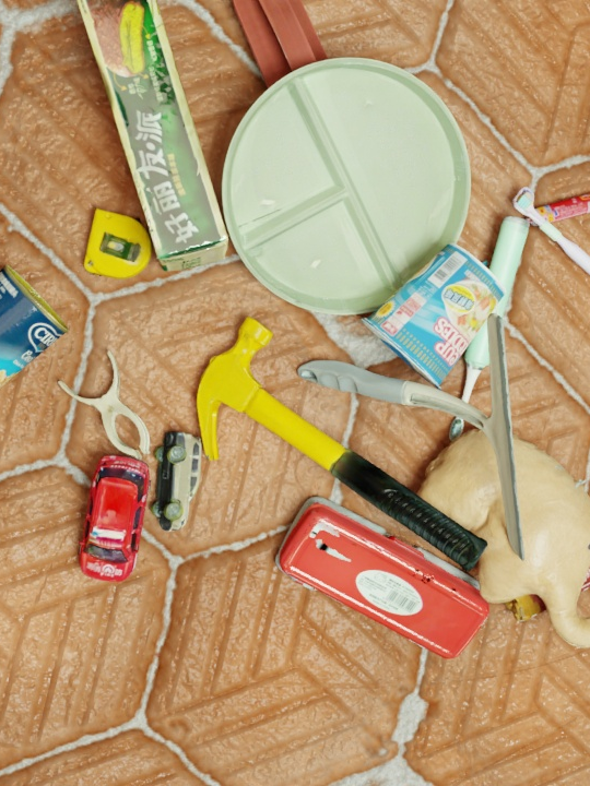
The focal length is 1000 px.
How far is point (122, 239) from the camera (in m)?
0.880
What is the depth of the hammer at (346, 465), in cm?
89.9
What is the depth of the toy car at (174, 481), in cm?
90.5
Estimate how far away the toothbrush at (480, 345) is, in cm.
96.4
